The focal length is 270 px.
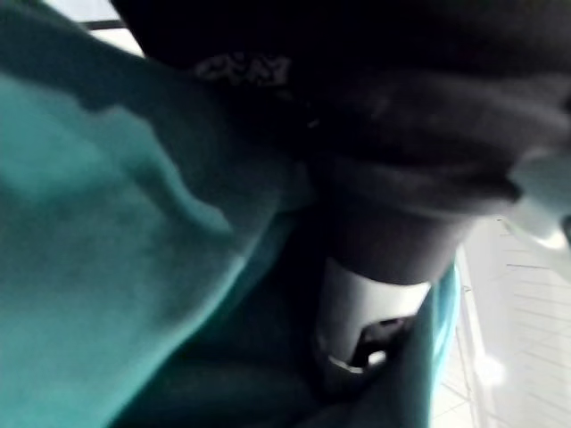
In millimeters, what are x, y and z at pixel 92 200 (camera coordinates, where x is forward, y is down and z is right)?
(71, -6, -52)

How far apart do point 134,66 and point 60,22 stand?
0.02 meters

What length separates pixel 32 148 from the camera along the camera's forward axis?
0.208 ft

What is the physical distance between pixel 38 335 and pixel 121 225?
3.0cm

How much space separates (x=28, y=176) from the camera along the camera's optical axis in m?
0.06

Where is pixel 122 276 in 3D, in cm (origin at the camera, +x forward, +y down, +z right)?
(7.1, 1.4, -4.5)

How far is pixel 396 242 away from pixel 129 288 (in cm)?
6.9

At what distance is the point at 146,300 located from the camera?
72 millimetres

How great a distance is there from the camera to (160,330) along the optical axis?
7.2 centimetres

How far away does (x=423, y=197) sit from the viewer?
2.33 inches

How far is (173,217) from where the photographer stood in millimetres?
77

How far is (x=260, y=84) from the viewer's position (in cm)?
7.7

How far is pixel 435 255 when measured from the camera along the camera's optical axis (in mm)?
66

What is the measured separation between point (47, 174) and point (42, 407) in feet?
0.18

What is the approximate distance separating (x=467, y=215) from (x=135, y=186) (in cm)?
8.4

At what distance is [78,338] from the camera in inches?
2.59

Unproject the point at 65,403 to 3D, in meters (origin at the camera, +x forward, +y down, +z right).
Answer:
(0.065, 0.044, -0.055)

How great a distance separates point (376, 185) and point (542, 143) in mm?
32
